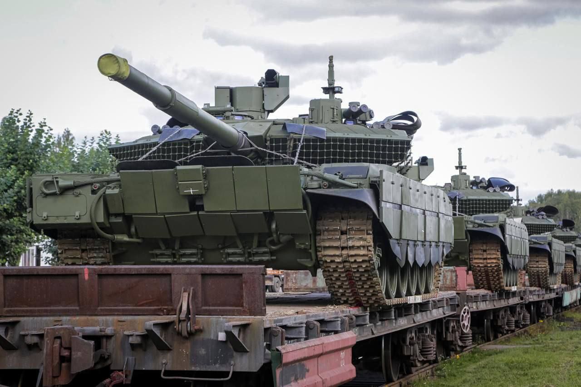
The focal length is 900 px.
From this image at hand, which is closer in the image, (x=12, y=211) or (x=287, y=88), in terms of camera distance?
(x=287, y=88)

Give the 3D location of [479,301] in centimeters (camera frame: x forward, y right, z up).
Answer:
(1758, 369, -212)

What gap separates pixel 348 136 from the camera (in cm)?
1233

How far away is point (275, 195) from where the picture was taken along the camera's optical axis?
410 inches

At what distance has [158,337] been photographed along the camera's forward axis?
6.86m

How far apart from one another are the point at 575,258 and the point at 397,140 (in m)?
22.4

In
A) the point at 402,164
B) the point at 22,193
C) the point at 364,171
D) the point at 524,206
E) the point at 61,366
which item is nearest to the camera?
the point at 61,366

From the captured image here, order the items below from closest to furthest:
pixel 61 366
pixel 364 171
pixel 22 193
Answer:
pixel 61 366
pixel 364 171
pixel 22 193

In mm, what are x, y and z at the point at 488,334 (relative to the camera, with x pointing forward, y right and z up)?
(19531, 4309, -3070)

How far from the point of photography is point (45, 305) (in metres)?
7.34

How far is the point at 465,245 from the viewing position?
735 inches

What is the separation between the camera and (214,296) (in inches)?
279

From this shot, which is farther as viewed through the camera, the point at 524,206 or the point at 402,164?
the point at 524,206

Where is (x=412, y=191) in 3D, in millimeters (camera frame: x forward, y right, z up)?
(12047, 1641, 24)

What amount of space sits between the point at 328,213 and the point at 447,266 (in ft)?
33.9

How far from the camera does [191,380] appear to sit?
7.19 m

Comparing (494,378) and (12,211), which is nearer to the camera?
(494,378)

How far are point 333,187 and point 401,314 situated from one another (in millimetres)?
2766

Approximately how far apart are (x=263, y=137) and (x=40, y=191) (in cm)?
298

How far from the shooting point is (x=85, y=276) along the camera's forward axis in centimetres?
724

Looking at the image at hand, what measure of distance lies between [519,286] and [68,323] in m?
17.7

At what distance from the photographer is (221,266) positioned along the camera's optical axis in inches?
279

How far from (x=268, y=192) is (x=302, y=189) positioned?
0.41 metres
